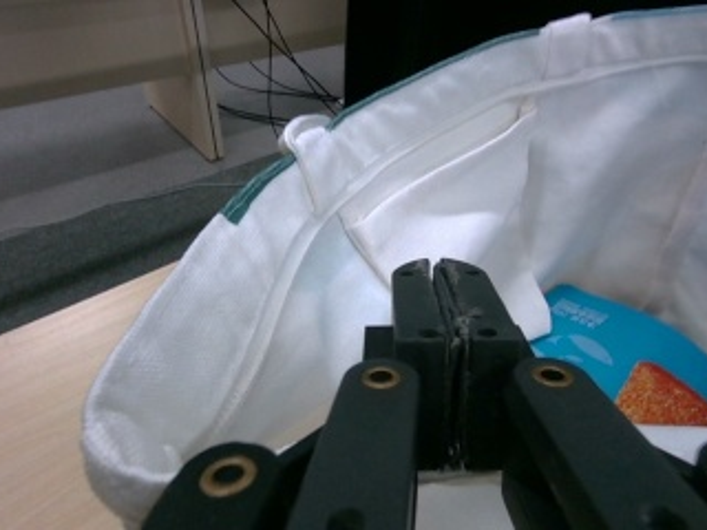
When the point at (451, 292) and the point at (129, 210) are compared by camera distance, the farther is the point at (129, 210).
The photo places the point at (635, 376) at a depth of 27.4 cm.
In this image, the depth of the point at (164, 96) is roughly 199.5 cm.
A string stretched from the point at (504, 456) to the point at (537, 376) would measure 1.7 cm.
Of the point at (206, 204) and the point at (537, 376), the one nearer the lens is the point at (537, 376).
